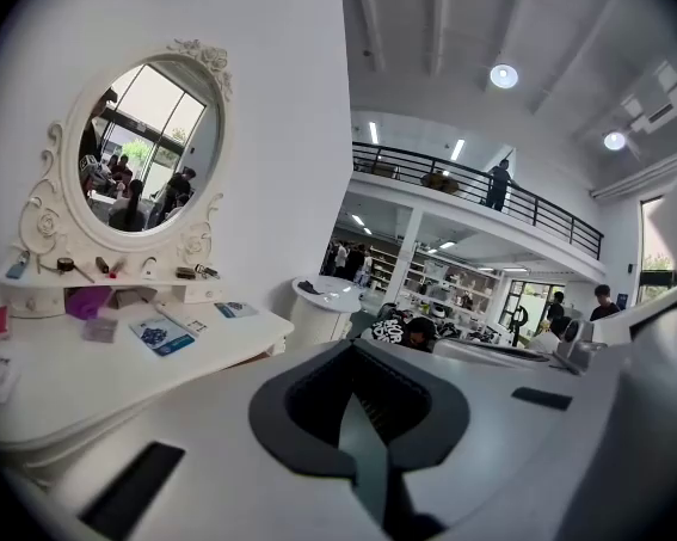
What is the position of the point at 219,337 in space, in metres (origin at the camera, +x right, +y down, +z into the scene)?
(-0.337, 0.192, 0.452)

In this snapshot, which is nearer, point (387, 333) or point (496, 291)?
point (387, 333)

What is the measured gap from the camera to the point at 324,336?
1217 mm

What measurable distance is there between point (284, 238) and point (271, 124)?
2.215 feet

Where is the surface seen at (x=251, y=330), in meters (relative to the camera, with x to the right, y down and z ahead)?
(-0.287, 0.198, 0.557)

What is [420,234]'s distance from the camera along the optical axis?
4.613 meters

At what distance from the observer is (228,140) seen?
0.515m

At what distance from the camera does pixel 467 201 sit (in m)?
2.808

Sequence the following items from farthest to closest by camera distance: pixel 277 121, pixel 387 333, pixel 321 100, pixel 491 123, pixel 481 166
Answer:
1. pixel 481 166
2. pixel 491 123
3. pixel 387 333
4. pixel 321 100
5. pixel 277 121

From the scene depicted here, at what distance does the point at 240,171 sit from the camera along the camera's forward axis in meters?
0.645

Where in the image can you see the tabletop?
[79, 363]

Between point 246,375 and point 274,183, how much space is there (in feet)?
3.234

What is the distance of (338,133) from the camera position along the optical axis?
4.107 ft

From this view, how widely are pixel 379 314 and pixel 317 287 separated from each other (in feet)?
6.984

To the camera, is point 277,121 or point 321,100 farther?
point 321,100

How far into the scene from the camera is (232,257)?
790 mm

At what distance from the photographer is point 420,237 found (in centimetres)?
465.1

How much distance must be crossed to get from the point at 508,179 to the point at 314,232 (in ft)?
14.622
